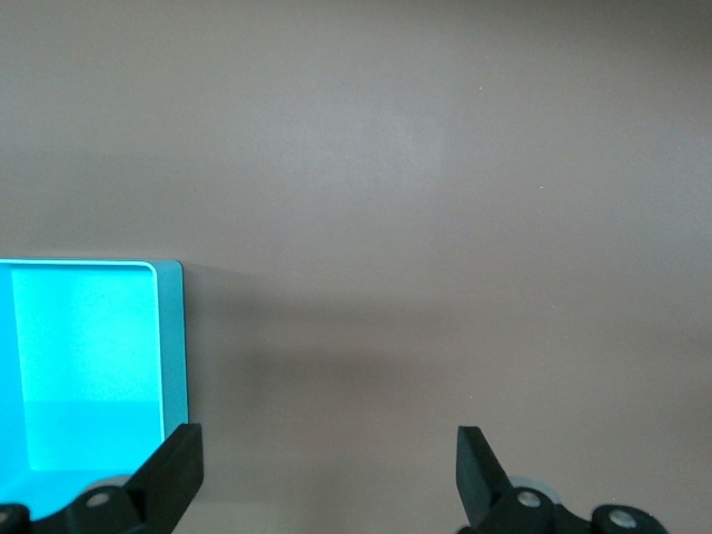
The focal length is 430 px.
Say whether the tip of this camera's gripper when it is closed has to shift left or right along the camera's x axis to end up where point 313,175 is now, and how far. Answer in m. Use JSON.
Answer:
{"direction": "left", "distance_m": 0.051}

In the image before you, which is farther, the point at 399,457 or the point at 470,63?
the point at 399,457

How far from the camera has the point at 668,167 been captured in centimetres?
58.4

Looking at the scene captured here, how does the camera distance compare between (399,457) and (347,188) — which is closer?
(347,188)

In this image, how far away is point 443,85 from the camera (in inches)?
22.03

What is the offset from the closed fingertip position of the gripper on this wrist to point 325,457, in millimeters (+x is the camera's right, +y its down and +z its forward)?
(-39, 207, 457)

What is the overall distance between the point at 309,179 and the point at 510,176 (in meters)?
0.268

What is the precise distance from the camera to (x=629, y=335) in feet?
2.012

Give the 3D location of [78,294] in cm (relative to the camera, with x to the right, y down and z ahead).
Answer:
(-38.0, 3.0, 57.8)

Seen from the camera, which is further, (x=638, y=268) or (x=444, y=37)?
(x=638, y=268)

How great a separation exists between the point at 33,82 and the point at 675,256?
0.886 m

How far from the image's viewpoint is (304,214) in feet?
1.887

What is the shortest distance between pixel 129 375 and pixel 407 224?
437 mm

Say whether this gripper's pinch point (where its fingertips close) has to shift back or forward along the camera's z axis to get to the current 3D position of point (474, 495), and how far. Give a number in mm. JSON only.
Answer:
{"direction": "back", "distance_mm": 38}

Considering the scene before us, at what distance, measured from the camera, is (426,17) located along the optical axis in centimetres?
54.8

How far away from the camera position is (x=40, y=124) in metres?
0.549

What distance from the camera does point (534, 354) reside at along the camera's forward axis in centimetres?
61.2

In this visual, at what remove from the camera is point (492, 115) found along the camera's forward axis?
56.7cm

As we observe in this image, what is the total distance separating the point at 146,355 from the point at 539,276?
1.818 feet

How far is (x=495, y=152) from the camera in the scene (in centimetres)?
57.3

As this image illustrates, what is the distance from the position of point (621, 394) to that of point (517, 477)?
0.194m

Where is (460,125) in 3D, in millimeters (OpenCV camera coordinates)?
(133, -193, 567)

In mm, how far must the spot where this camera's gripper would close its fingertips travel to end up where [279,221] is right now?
441

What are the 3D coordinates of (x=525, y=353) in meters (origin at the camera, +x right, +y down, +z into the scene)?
(0.236, 0.116, 0.611)

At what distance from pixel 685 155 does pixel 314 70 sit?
1.685 feet
